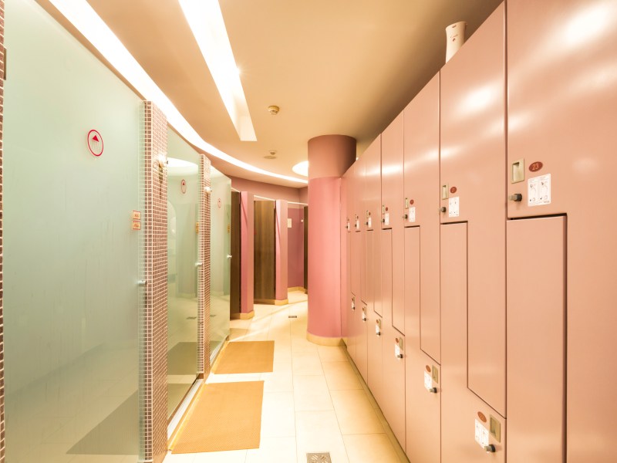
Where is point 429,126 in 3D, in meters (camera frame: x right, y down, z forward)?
(0.67, -0.58, 1.54)

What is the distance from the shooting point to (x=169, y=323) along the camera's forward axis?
2.08 meters

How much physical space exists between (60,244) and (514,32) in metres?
1.90

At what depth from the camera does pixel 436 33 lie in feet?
6.24

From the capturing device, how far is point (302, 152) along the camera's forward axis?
4.67 metres

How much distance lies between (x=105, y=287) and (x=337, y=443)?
192 cm

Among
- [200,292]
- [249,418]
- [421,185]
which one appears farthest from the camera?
[200,292]

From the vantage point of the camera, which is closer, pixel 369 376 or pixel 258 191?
pixel 369 376

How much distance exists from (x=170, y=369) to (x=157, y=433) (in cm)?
42

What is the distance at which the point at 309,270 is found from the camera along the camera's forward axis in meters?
4.04

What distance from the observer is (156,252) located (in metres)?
1.79

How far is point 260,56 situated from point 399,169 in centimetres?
137

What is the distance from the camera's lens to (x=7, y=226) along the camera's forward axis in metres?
0.89

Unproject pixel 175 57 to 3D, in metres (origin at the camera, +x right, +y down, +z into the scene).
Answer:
(-1.05, -1.36, 2.13)

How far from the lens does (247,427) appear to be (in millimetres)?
2222

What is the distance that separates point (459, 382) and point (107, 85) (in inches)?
88.5

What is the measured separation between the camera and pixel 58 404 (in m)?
1.10

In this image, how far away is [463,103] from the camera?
1.26 metres

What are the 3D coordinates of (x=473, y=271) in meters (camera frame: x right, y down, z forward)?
(0.70, 0.17, 1.19)

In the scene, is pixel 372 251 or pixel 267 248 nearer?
pixel 372 251

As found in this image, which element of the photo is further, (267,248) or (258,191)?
(258,191)

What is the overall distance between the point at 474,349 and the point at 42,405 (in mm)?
1731

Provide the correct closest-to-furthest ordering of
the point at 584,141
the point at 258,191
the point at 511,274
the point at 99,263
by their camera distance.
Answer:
1. the point at 584,141
2. the point at 511,274
3. the point at 99,263
4. the point at 258,191
